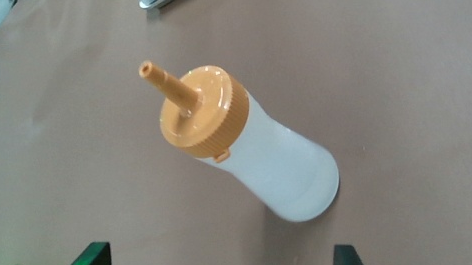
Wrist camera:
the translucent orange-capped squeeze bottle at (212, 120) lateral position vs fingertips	1.0cm left.
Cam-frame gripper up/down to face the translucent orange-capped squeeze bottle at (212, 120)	Up.
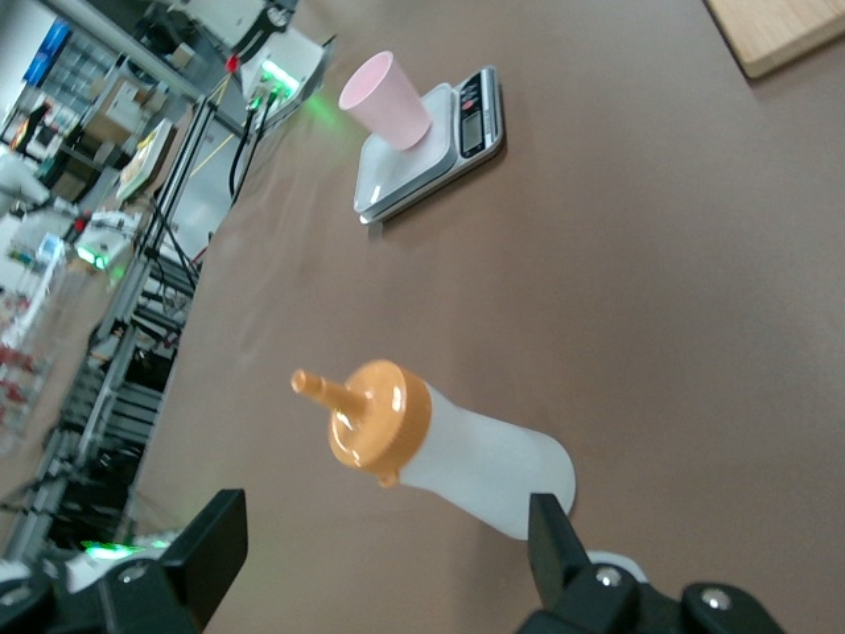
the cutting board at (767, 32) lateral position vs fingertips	26.1cm right.
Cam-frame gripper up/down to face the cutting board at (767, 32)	Up.
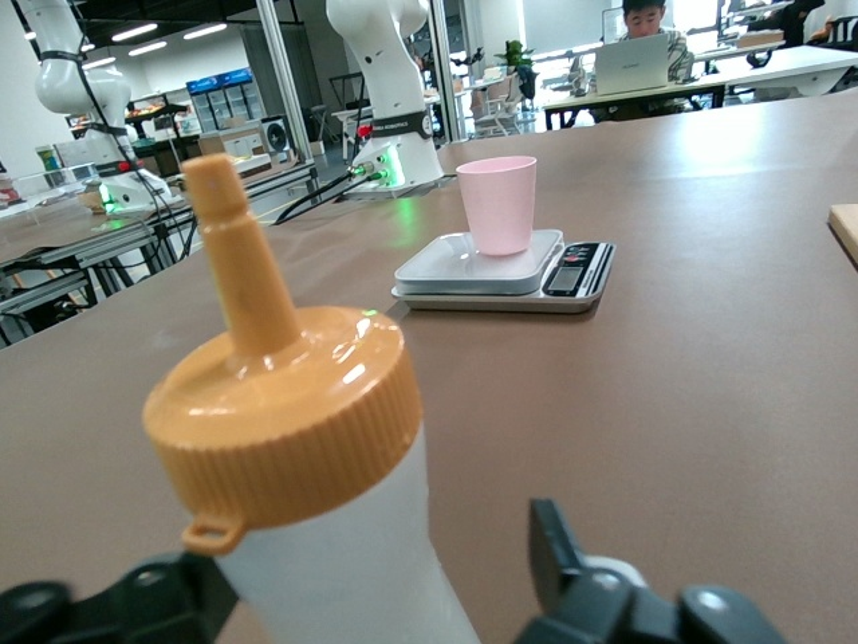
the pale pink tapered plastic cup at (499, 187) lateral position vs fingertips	7.4cm right.
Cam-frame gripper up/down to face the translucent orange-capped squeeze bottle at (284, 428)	Up.
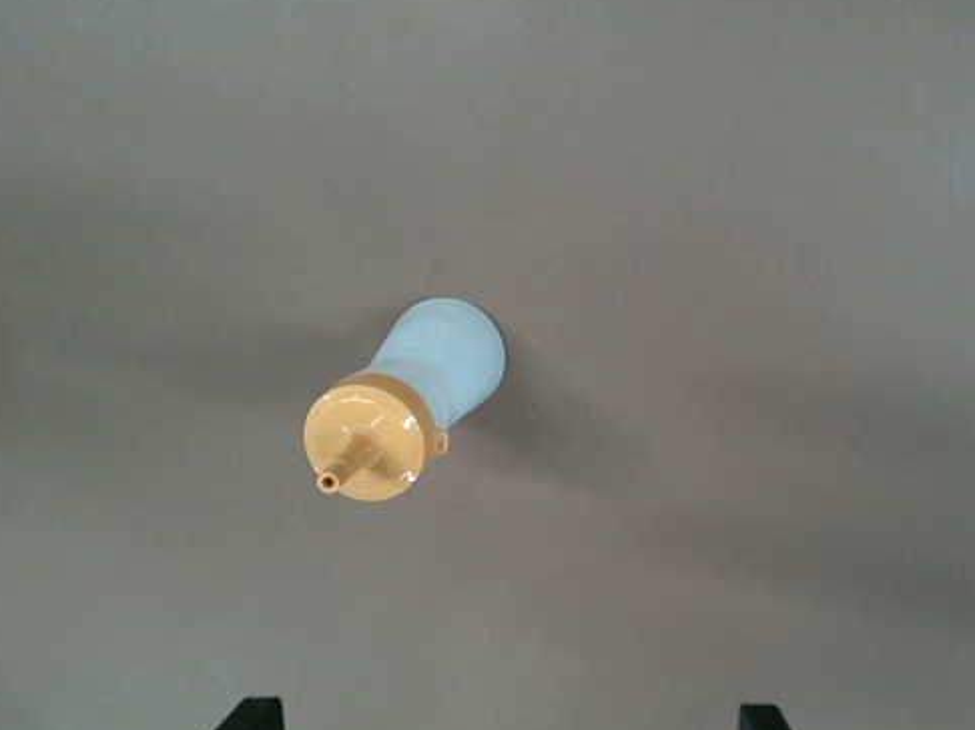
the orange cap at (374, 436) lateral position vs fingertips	6.9cm left.
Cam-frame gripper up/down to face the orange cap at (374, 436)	Up.
